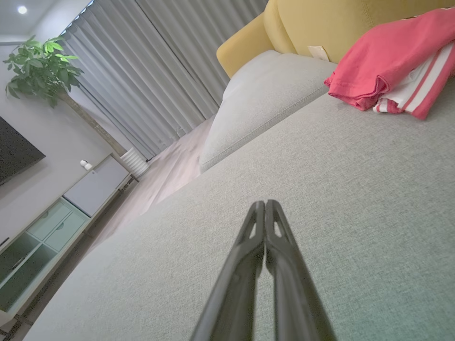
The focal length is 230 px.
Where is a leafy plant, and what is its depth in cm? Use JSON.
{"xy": [40, 66], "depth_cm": 252.2}
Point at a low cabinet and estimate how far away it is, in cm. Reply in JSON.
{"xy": [50, 232], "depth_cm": 189.1}
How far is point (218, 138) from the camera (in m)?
0.770
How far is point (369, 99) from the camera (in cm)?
28.7
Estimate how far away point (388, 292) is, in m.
0.148
